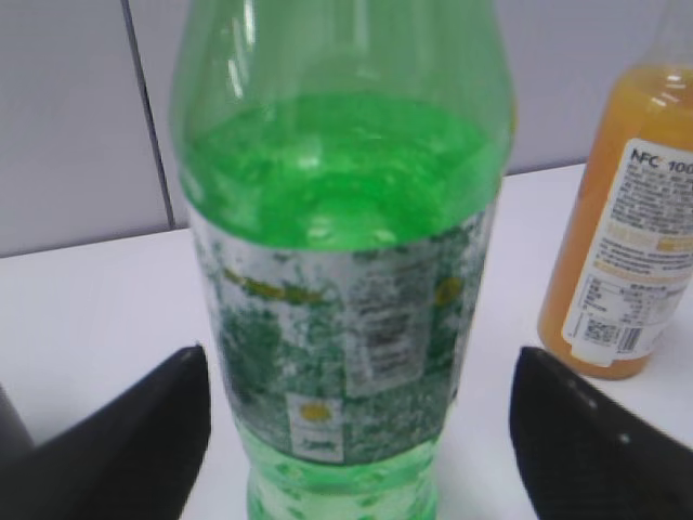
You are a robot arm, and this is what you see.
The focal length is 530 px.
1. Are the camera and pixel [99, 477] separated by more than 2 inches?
yes
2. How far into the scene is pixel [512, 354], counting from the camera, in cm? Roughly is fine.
25 centimeters
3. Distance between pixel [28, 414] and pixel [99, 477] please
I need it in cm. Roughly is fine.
17 centimeters
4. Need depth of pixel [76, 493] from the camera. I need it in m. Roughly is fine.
0.07 meters
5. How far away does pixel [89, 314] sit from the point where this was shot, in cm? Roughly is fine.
25 centimeters
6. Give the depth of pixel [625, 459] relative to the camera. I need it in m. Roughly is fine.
0.08 meters
